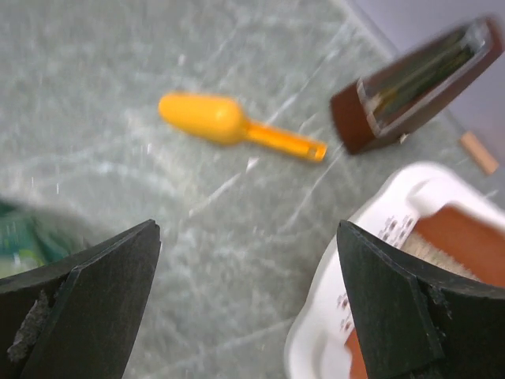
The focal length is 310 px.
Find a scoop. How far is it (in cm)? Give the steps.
Pixel: (216, 118)
Edges: (160, 99), (324, 154)
Apparent size = √((324 − 160)² + (154 − 99)²) = 173 px
True size ≈ 23.1 cm
Depth = focal length × true size / apparent size = 310 × 23.1 / 173 = 41.4 cm
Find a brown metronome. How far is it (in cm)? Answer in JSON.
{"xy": [390, 103], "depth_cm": 37.5}
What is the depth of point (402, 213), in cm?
32.9
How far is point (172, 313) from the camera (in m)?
0.373
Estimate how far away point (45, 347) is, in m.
0.071
